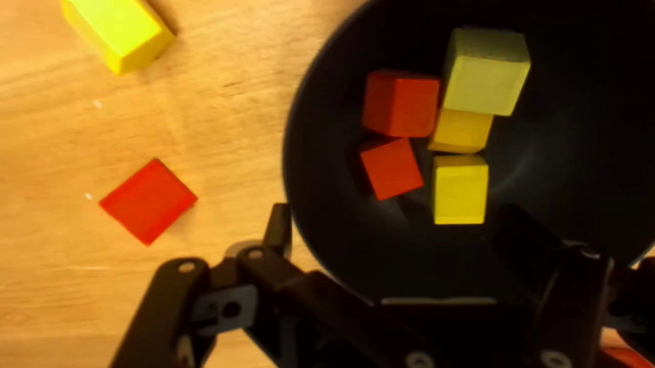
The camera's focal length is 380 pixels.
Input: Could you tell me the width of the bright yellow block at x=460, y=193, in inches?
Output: 1.1
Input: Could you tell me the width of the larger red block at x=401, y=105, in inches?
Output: 1.5
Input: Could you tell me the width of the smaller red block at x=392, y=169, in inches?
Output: 1.1
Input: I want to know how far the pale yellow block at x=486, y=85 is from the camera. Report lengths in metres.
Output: 0.171
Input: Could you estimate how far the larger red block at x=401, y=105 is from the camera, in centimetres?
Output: 17.9
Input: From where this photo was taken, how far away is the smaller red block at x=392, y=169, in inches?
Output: 8.1
